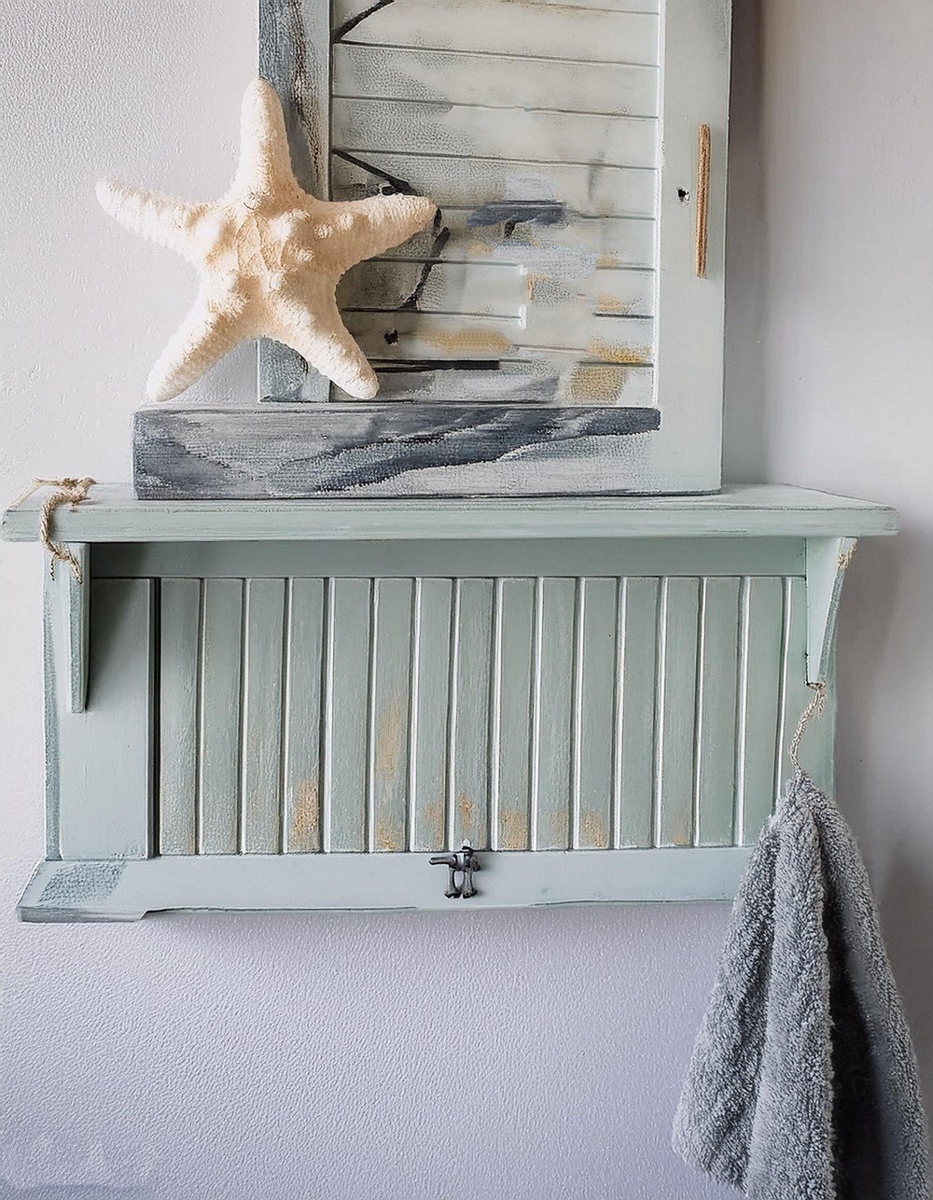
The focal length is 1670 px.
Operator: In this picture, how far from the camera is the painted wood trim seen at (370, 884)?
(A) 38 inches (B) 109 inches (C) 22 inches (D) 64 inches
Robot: A
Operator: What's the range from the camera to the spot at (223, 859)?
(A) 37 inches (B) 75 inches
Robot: A
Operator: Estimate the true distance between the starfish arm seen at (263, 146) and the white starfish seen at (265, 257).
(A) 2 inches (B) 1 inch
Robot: A
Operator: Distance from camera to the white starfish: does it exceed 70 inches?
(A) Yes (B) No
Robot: B
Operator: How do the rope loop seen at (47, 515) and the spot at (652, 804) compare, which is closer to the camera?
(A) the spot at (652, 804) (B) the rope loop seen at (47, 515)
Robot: B
